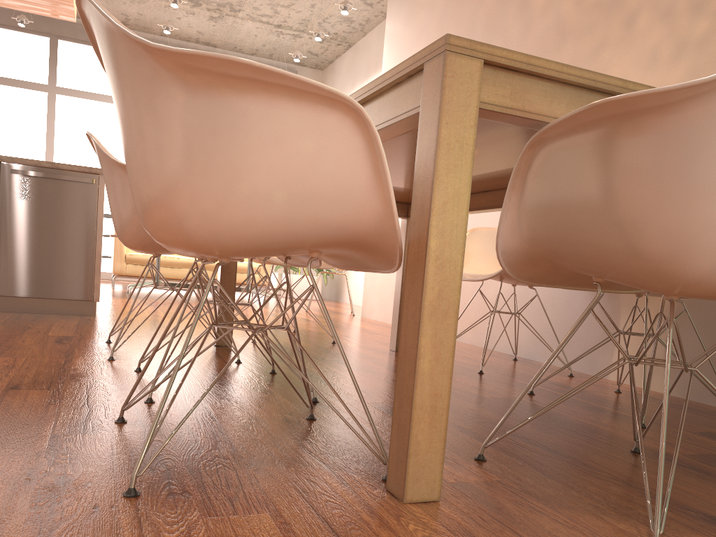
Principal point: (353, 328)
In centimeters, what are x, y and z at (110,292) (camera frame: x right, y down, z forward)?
(-243, -36, 617)

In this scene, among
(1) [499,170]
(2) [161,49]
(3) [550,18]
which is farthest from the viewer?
(3) [550,18]

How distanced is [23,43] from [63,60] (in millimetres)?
485

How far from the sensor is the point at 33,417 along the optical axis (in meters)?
1.45

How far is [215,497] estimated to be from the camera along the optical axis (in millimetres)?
1058

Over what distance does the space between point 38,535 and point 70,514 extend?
8 centimetres

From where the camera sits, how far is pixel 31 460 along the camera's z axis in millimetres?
1164

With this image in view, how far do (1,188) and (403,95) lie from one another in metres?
3.17

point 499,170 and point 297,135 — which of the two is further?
point 499,170

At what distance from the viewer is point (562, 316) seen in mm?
3235

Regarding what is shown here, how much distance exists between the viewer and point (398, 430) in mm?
1129

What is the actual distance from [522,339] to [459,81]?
2651 millimetres

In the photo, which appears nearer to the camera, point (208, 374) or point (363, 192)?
point (363, 192)

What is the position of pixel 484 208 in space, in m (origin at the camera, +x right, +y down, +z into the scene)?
(0.55, -0.50, 2.58)

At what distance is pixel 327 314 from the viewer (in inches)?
49.3

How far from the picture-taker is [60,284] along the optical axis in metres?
3.70

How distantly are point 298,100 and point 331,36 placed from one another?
7.72 m

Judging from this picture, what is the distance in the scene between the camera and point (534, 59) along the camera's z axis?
1096mm

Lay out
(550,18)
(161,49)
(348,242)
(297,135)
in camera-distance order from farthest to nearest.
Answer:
(550,18) → (348,242) → (297,135) → (161,49)

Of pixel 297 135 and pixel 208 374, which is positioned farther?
pixel 208 374

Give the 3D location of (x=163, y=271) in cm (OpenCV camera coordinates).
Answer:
(-217, -65, 704)

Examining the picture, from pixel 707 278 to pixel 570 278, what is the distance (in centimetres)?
40

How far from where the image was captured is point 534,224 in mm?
1260
